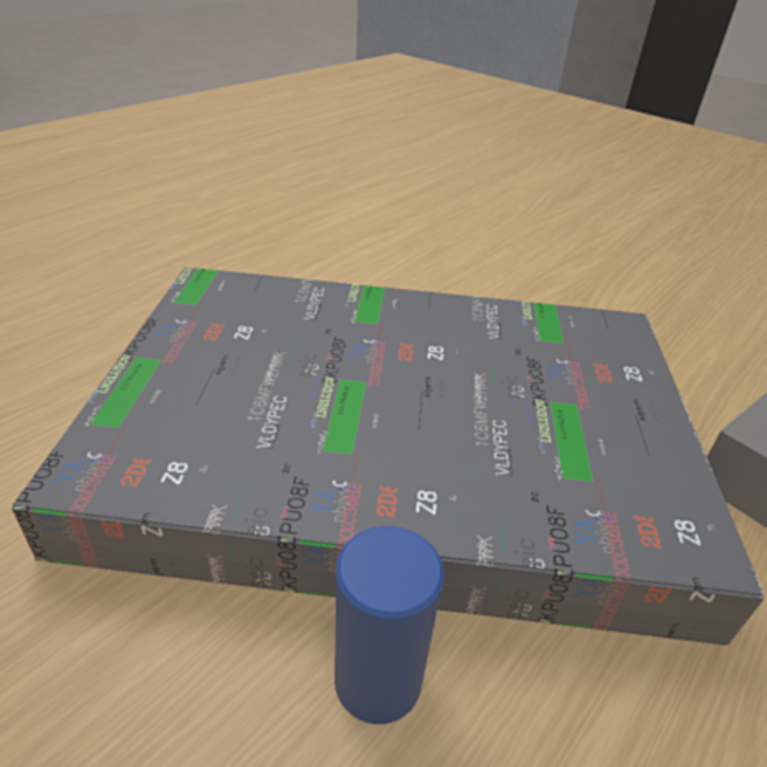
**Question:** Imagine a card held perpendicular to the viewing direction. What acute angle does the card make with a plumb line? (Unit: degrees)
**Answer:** 39

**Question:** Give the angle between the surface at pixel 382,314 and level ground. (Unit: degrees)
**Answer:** 0

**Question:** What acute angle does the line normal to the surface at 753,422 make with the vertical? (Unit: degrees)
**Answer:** 0

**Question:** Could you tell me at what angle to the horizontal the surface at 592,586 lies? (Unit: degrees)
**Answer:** 90

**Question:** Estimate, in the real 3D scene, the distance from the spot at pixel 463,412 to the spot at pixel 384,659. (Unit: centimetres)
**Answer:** 11.7

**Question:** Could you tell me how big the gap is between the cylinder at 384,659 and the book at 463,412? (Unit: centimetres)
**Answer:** 1.3

